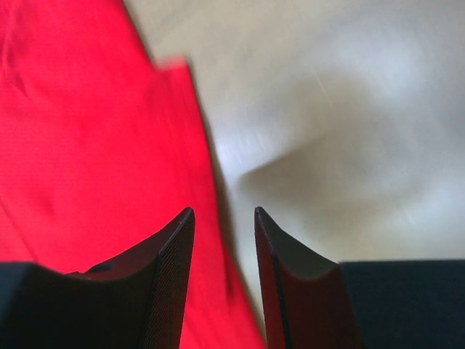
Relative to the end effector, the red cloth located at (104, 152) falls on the left.
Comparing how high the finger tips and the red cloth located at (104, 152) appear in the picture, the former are lower.
